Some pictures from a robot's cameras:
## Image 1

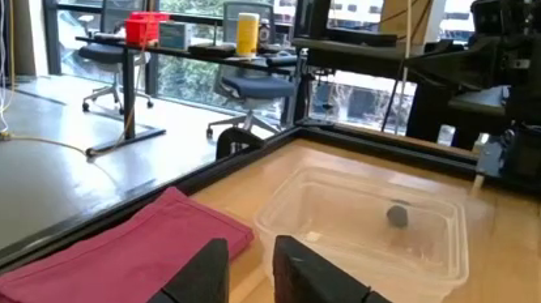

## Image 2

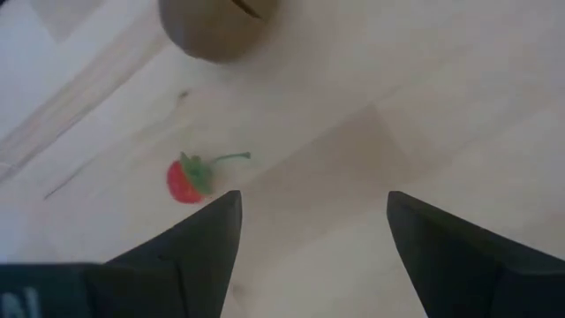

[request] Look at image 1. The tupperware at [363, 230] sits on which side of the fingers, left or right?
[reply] right
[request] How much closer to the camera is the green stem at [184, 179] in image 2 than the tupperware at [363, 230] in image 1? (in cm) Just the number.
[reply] 31
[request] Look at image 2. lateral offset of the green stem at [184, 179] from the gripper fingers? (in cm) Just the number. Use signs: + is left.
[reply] 6
